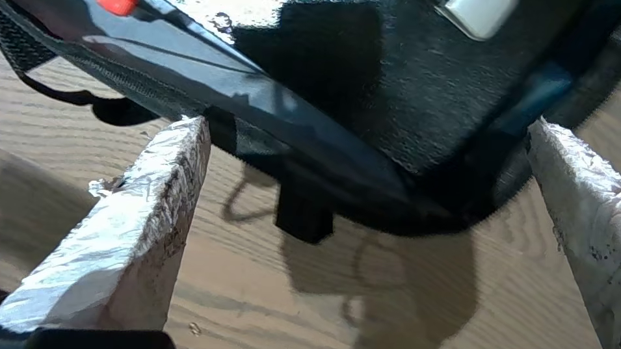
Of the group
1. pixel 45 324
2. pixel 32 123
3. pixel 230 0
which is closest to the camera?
pixel 45 324

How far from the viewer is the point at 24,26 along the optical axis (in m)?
0.159

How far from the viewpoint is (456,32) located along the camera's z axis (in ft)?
0.615

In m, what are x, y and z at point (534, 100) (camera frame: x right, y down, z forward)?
(0.106, -0.035, 0.191)

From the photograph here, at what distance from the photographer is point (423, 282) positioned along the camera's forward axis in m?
0.419

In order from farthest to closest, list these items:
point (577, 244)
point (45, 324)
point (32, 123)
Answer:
point (32, 123), point (577, 244), point (45, 324)

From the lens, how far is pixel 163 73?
17.3 centimetres

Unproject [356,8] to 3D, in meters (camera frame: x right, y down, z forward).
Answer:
(0.020, -0.072, 0.180)

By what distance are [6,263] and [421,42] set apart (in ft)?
1.261

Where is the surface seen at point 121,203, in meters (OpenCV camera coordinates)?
(-0.038, 0.006, 0.088)

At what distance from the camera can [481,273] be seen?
0.421 m

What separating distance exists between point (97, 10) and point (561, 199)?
179 mm

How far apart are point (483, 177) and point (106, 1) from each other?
17.9 cm

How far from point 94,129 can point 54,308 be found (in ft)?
1.011

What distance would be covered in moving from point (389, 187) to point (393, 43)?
6.7 cm

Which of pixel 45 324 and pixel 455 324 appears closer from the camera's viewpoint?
pixel 45 324

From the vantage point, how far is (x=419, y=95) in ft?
0.645

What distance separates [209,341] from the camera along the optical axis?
421 mm

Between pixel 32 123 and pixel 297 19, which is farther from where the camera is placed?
pixel 32 123

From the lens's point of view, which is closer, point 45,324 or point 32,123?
point 45,324

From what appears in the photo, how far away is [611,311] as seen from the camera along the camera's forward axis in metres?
0.081

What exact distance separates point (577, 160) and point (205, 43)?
0.148 metres

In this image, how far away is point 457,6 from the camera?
0.177 meters
